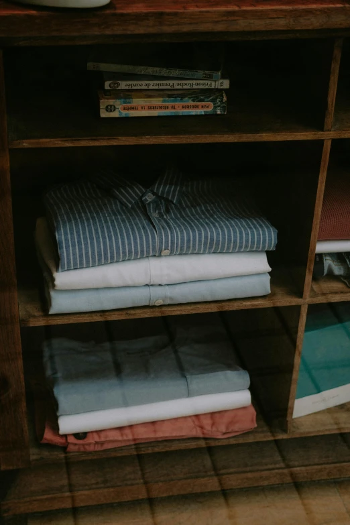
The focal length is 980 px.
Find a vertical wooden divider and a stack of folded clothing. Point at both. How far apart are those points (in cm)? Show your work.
Vertical wooden divider: at (316, 220), depth ≈ 124.3 cm
Stack of folded clothing: at (150, 243), depth ≈ 122.8 cm
Difference across the image ≈ 21.2 cm
Depth difference = 124.3 − 122.8 = 1.5 cm
Straight-line distance = √(difference across the image² + depth difference²) = √(21.2² + 1.5²) = 21.3 cm
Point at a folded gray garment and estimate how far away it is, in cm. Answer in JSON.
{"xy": [156, 294], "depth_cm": 125.6}
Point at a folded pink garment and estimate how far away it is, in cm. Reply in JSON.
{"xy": [146, 429], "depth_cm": 135.6}
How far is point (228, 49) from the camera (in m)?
1.172
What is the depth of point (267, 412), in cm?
140.8
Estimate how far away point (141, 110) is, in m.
1.185
